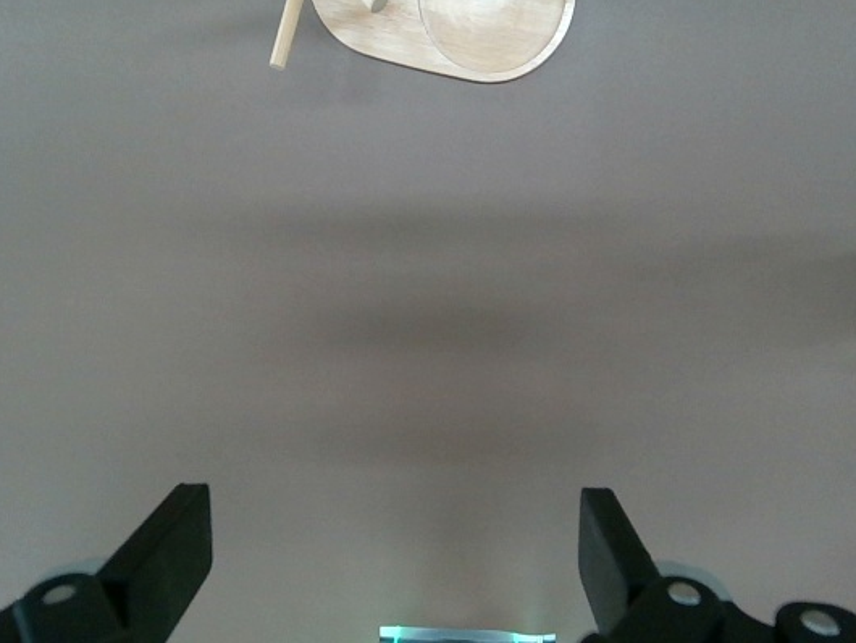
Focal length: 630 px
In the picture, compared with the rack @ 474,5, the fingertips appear lower.
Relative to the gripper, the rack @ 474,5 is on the right.
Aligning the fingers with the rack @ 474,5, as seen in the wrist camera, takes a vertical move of 240 millimetres up.
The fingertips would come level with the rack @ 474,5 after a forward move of 367 millimetres.
